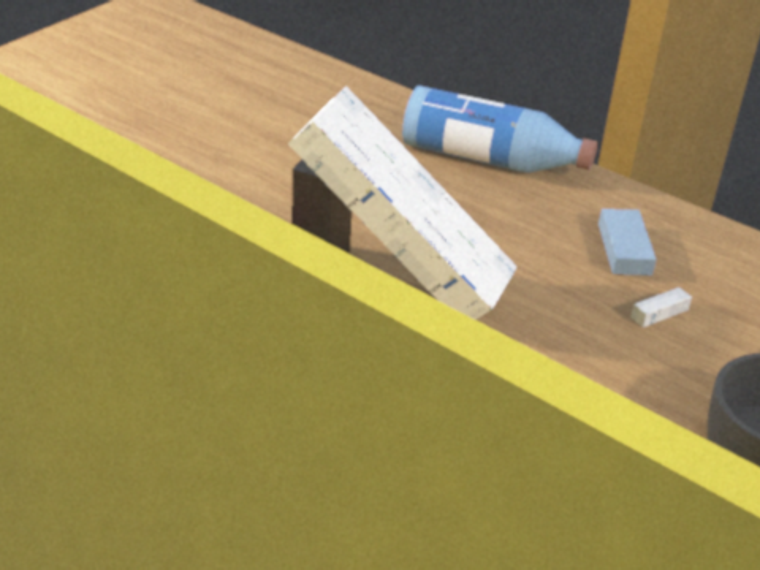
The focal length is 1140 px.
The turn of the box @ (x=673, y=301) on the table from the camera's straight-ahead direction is 56°.
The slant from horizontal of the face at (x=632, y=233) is 0°.
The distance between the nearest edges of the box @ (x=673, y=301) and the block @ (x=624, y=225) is 1.5 inches.
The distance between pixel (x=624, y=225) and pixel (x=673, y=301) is 4.4 inches.
